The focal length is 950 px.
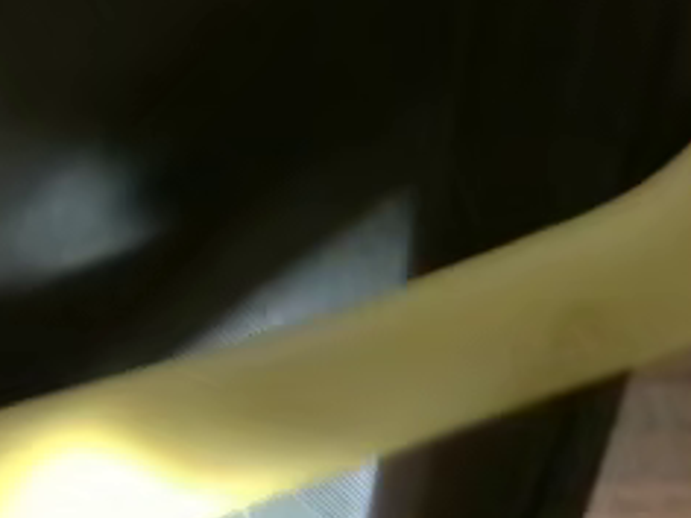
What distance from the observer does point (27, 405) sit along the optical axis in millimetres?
95

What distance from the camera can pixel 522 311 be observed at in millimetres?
90

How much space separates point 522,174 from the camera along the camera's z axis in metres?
0.09

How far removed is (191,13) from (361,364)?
0.04m

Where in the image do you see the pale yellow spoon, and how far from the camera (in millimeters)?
(361,361), 90 millimeters

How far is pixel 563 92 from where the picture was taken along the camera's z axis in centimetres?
8.9

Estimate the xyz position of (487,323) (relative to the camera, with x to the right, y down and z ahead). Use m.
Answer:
(0.012, 0.006, 0.090)

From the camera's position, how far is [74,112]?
0.277ft

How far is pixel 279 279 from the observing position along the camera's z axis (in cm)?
9.4

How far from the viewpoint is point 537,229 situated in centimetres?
9.5

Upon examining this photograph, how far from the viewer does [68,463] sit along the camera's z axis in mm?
92

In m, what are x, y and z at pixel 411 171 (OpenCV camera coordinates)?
(0.005, -0.008, 0.091)

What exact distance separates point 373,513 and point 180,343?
0.03 meters
